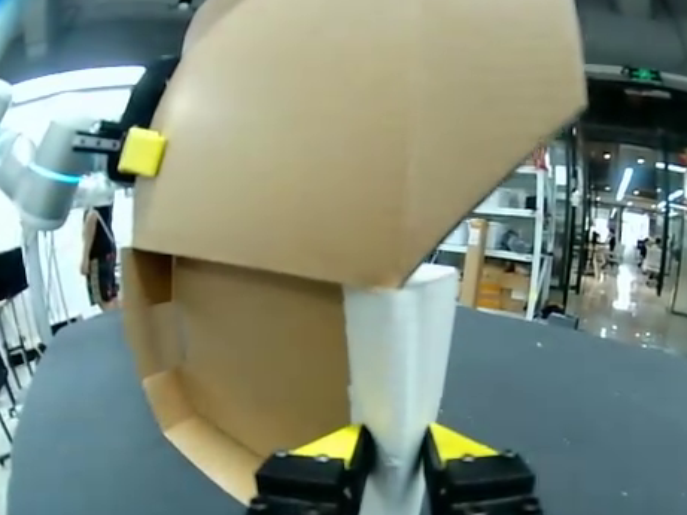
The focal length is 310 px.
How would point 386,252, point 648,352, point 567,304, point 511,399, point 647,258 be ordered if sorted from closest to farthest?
point 386,252 → point 511,399 → point 648,352 → point 567,304 → point 647,258

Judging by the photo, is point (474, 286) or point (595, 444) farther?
point (474, 286)

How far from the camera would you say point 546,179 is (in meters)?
2.060

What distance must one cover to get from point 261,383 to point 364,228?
10.7cm

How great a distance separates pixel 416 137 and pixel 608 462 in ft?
0.781

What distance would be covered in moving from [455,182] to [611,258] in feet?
20.382

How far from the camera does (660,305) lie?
2799mm

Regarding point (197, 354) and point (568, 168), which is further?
point (568, 168)

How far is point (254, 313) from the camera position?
0.142m

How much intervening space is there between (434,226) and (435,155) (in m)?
0.016

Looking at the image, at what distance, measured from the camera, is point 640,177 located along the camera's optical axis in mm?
3425

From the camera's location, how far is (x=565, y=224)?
2.036 meters

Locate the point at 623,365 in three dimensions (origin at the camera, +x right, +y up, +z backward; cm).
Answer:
(34.1, -12.2, -25.1)

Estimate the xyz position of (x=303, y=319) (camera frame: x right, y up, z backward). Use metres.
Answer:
(-0.016, -0.025, -0.124)

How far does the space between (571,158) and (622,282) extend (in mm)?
3753

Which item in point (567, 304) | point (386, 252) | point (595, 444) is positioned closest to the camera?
point (386, 252)

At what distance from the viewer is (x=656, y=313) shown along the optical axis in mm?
2551

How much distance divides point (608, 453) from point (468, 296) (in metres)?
2.349

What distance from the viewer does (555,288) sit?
2.314 m

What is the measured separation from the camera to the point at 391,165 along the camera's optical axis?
0.069 m

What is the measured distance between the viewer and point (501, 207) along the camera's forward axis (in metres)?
2.358

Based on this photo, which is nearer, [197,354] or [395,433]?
[395,433]

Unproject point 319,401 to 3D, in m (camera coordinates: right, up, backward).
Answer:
(-0.011, -0.060, -0.122)
